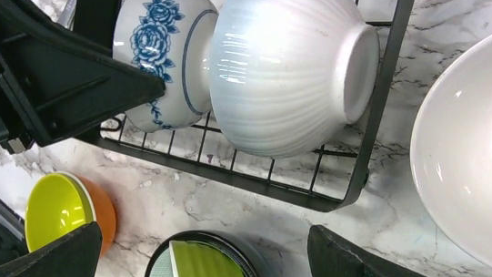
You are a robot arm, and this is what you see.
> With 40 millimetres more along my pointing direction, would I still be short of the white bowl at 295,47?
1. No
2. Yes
2
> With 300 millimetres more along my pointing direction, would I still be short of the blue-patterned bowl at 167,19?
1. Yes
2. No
2
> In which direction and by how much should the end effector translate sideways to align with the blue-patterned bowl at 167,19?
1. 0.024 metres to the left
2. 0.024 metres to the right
1
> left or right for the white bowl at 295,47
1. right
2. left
1
